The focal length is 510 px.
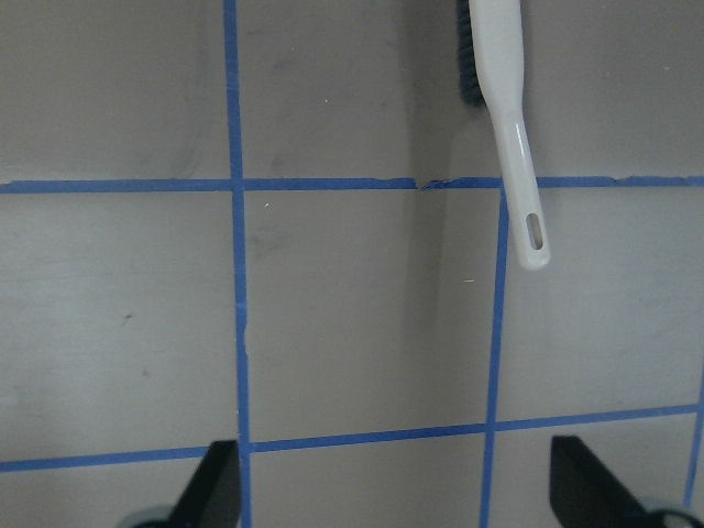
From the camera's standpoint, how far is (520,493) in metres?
0.524

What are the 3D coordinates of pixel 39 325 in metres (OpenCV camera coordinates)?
(-0.261, 0.050, 0.422)

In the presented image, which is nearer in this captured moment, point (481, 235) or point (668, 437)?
point (481, 235)

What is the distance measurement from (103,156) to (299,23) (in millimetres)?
189

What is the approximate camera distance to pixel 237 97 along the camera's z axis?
41.4 centimetres

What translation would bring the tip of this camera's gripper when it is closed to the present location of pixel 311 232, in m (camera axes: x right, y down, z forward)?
(-0.048, -0.085, 0.282)

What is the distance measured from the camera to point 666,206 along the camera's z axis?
19.29 inches

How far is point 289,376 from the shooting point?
1.518 feet

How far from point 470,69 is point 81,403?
0.439 meters

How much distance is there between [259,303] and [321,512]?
8.53 inches

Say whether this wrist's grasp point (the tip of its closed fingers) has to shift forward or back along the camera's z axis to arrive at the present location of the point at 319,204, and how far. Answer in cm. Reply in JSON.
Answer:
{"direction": "forward", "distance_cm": 27.9}

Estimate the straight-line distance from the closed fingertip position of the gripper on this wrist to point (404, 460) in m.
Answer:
0.363

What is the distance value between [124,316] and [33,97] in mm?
185

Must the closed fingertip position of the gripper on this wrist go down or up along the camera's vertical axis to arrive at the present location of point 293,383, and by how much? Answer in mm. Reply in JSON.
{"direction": "down", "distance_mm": 51}

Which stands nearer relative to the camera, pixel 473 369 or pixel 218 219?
pixel 218 219

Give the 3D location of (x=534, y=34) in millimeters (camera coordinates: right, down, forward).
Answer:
(155, -198, 441)

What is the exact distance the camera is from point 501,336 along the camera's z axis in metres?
0.488

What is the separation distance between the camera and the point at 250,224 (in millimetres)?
433

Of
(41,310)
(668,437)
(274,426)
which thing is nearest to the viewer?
(41,310)

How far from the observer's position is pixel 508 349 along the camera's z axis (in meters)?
0.492

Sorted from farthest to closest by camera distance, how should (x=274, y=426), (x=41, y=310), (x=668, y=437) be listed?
(x=668, y=437) > (x=274, y=426) > (x=41, y=310)

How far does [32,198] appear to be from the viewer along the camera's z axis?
1.326 feet

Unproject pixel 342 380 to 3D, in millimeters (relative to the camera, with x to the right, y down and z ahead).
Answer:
(-11, 107, 471)

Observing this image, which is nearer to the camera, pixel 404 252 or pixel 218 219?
pixel 218 219

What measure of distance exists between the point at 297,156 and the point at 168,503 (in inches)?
13.18

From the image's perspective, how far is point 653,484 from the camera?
1.803ft

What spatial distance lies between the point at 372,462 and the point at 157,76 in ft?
1.279
